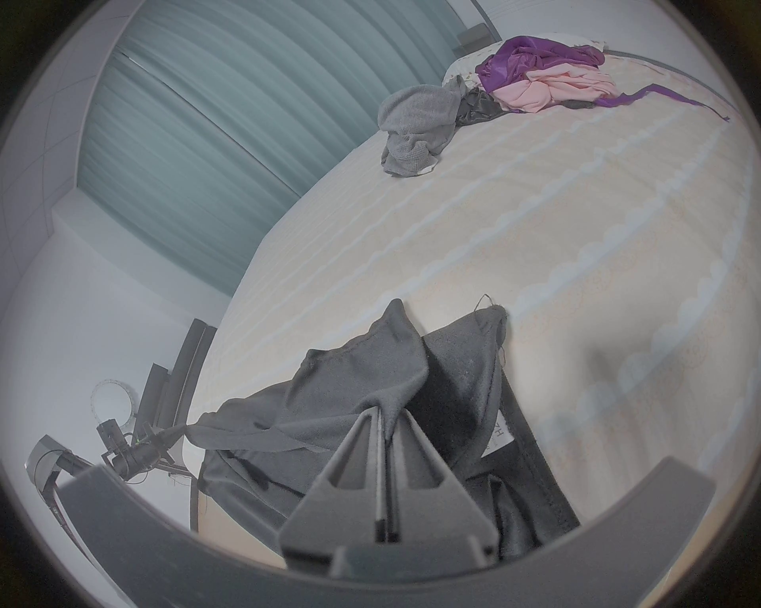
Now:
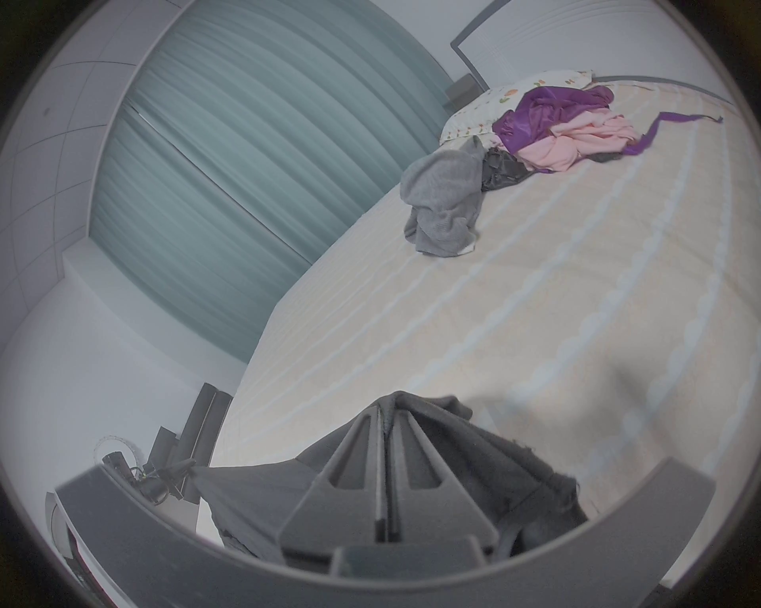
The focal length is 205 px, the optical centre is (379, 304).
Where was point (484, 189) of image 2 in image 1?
[459, 123]
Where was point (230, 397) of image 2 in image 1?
[215, 330]
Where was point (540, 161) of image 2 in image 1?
[513, 101]
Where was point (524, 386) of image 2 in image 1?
[438, 263]
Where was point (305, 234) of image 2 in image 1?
[296, 167]
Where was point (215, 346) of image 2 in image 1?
[205, 283]
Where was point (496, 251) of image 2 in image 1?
[448, 170]
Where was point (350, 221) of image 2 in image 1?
[341, 156]
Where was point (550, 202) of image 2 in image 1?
[508, 134]
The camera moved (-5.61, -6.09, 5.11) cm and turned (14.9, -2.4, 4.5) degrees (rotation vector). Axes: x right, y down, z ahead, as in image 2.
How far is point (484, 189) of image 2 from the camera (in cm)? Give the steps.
Match in image 1: (459, 123)
Lens distortion: too large to triangulate
Depth: about 35.0 cm
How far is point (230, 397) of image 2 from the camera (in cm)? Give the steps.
Match in image 1: (215, 330)
Lens distortion: too large to triangulate
Depth: about 181.0 cm
